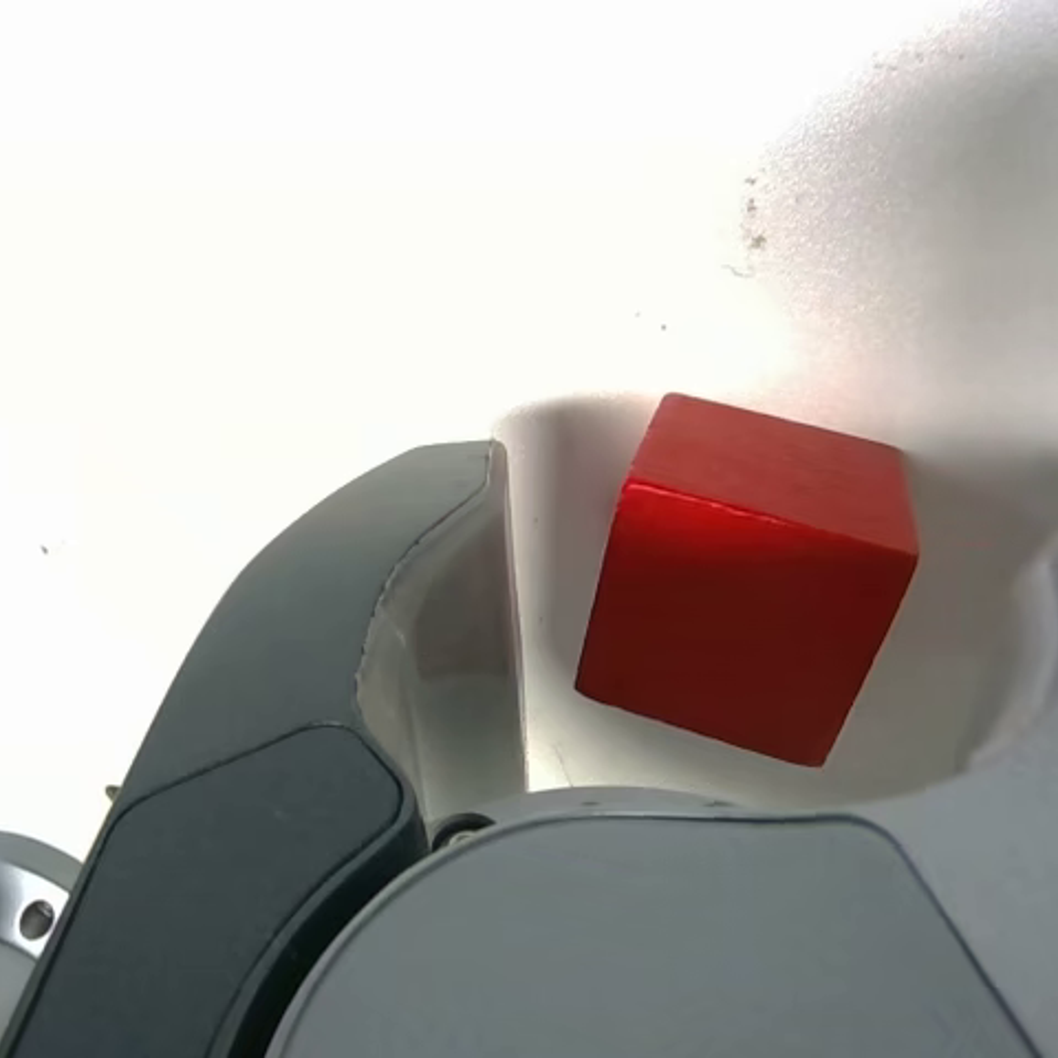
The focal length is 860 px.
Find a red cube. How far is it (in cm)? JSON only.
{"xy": [748, 576], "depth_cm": 11.8}
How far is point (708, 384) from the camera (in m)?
0.148
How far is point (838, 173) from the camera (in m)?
0.127
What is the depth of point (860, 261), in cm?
13.1
